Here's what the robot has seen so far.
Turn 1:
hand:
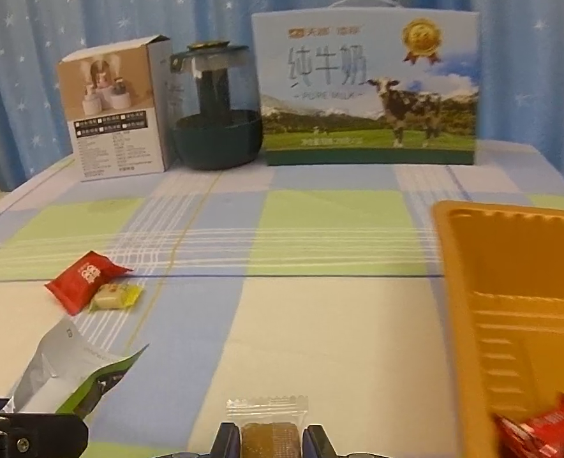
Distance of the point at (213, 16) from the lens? 0.868 m
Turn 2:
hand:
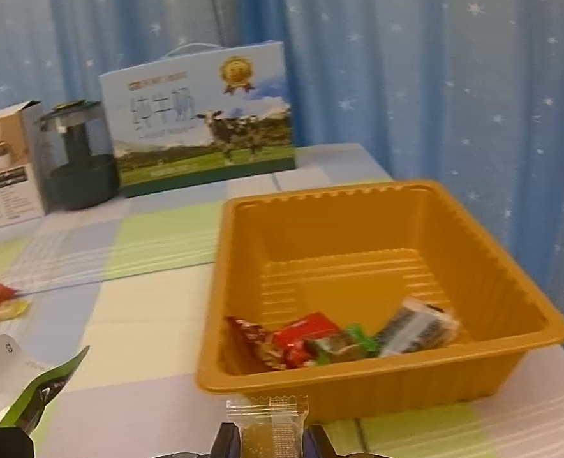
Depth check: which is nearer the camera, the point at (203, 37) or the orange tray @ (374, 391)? the orange tray @ (374, 391)
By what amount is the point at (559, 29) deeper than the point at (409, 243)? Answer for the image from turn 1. 0.210 m
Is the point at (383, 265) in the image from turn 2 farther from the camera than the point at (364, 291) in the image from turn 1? yes
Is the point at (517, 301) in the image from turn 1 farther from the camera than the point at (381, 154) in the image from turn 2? no
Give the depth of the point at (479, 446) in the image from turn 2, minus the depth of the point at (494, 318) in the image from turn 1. -0.066 m
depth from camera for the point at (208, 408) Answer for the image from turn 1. 0.264 m
